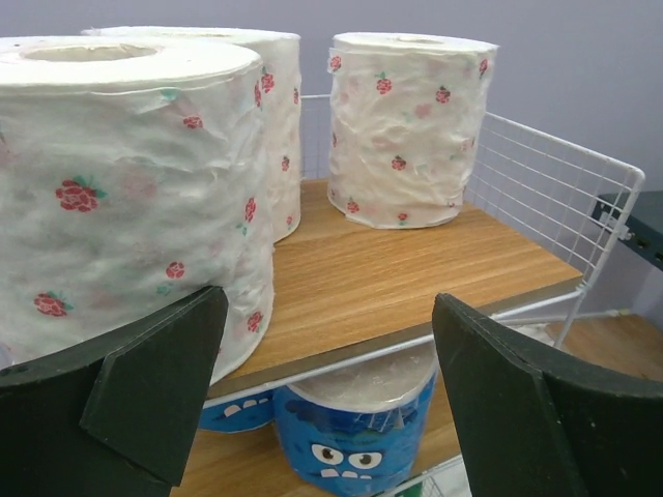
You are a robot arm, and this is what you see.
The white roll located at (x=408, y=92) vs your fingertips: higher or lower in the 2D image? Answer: Higher
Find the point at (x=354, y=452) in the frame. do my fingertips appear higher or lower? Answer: Higher
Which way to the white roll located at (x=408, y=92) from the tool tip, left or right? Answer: Right
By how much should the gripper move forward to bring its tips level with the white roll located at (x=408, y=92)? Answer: 141 mm
